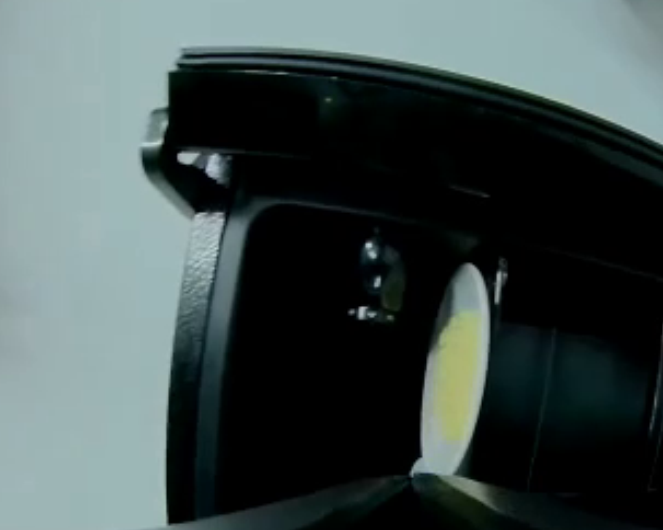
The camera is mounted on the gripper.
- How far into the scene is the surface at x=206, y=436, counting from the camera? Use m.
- It's about 0.166 meters away.
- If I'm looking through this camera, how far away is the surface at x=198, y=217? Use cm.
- About 18.7 centimeters from the camera.
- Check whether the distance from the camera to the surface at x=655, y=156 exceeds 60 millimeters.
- yes
